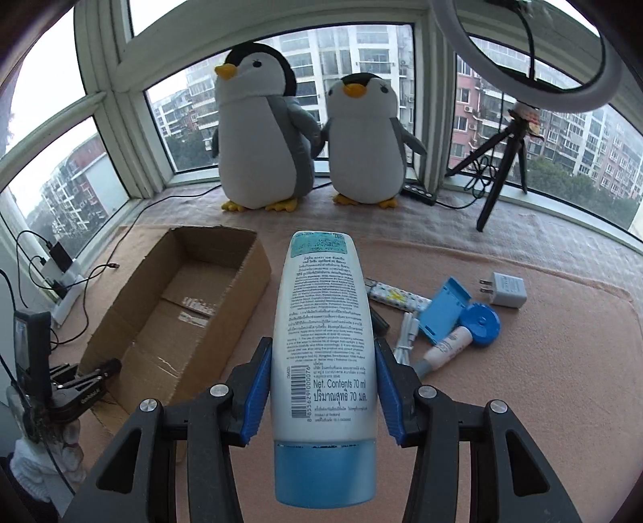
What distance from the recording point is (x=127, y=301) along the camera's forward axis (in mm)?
252

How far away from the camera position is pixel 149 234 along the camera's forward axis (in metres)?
0.434

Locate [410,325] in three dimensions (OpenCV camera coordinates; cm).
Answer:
(8.4, 4.4, 22.4)

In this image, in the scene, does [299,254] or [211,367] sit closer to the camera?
[299,254]

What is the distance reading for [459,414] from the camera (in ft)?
0.216

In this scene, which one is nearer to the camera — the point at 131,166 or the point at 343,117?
the point at 343,117

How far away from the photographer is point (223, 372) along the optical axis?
231mm

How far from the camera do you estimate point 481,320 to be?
0.222 m

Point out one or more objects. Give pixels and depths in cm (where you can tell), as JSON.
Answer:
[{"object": "white lotion tube", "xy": [324, 350], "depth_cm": 9.8}, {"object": "box", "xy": [177, 310], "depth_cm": 28.8}, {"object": "ring light", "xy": [563, 85]}]

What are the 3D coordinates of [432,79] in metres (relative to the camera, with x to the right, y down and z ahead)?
(0.167, -0.305, 0.258)

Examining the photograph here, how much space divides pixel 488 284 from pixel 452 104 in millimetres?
283

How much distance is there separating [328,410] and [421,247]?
0.279 meters

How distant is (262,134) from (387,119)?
186 millimetres

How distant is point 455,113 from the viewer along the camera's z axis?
316mm

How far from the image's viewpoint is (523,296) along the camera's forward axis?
0.221 meters

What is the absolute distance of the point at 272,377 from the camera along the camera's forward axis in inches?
3.93

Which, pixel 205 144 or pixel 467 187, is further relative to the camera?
pixel 205 144

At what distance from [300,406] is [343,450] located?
2.4 cm
